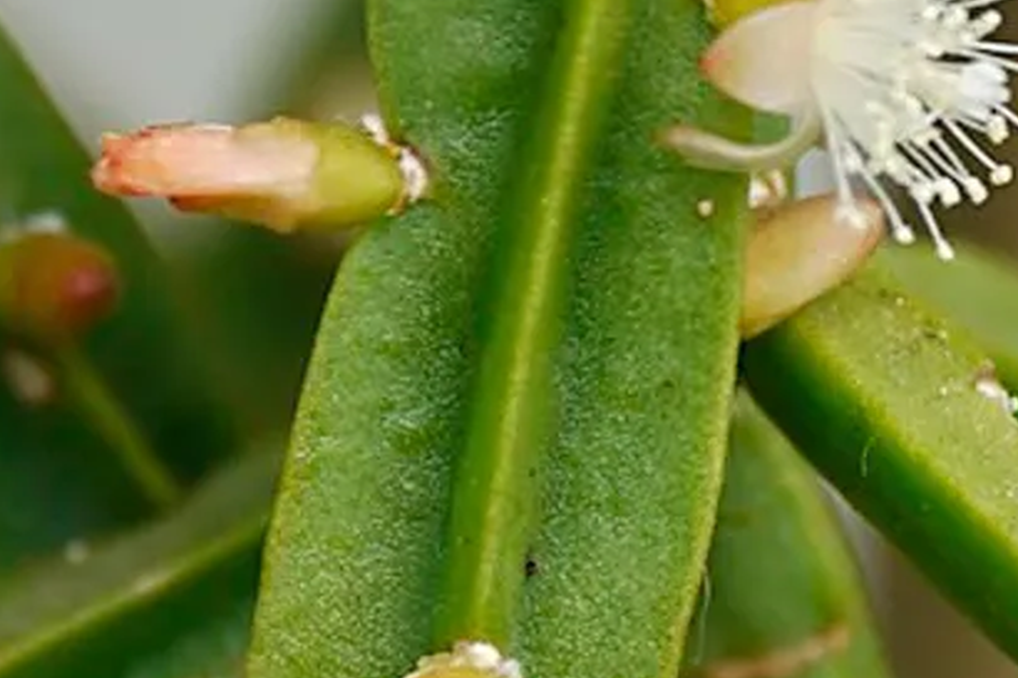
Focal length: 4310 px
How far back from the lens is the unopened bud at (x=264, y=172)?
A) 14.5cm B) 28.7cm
A
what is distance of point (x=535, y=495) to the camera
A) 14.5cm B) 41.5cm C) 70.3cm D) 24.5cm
A
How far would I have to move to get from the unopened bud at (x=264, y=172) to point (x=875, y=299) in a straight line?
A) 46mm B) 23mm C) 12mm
B
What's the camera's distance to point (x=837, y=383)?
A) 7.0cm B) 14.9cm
B
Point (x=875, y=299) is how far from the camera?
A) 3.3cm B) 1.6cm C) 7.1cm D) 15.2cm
D
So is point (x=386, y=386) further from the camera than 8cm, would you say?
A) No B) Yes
B
